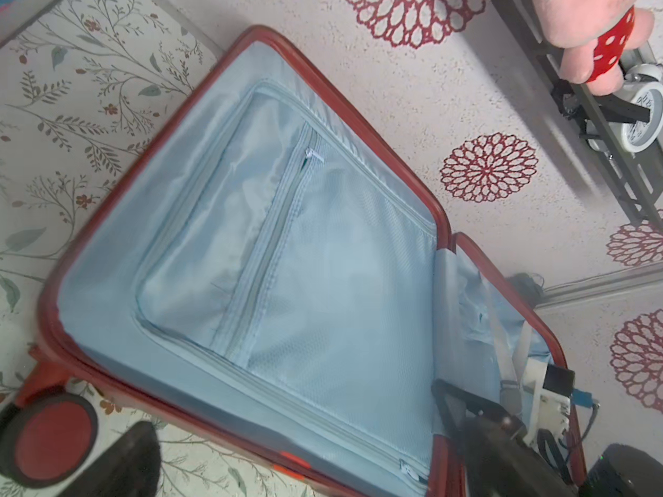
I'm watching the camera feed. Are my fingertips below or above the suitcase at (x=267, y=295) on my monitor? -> below
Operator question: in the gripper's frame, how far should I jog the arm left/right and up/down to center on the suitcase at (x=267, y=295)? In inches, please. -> left: 1.9 inches, down: 3.9 inches
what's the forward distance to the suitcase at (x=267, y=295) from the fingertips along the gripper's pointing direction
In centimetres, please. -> 20.0 centimetres
